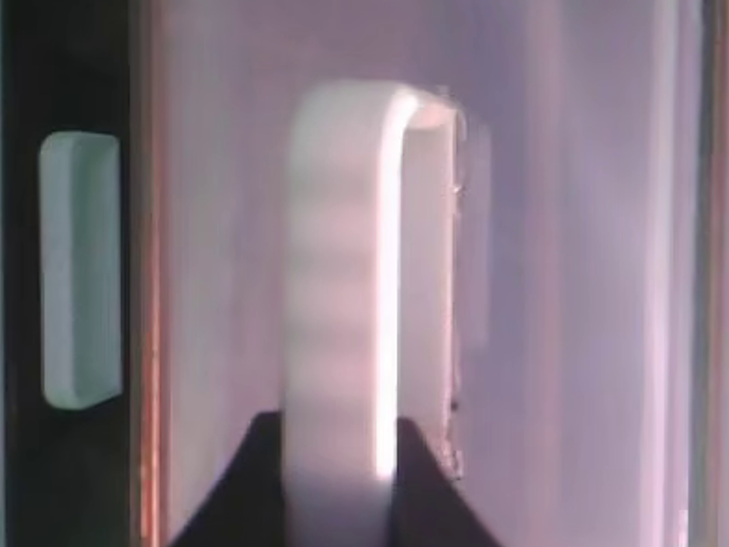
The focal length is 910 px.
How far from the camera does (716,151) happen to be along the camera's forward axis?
0.902 feet

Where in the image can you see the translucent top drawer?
[574, 169]

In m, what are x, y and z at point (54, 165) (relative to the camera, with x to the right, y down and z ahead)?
(-0.109, -0.038, 0.316)

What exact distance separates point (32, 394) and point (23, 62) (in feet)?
0.429

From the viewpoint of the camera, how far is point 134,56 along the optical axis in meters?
0.332

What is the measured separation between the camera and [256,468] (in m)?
0.099

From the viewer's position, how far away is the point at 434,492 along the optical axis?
9.5 cm

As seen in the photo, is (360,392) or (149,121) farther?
(149,121)

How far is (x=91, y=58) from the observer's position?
0.341 m

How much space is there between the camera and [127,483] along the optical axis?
1.132 ft

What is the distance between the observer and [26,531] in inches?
14.35

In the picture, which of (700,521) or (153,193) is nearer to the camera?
(700,521)

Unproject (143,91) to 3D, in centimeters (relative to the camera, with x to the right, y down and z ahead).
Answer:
(-8.1, -6.7, 32.7)

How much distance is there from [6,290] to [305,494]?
29.6 centimetres

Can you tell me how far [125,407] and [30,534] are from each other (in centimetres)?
7.0

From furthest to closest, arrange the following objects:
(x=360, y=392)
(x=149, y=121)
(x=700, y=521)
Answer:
1. (x=149, y=121)
2. (x=700, y=521)
3. (x=360, y=392)

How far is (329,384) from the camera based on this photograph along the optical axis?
0.094m
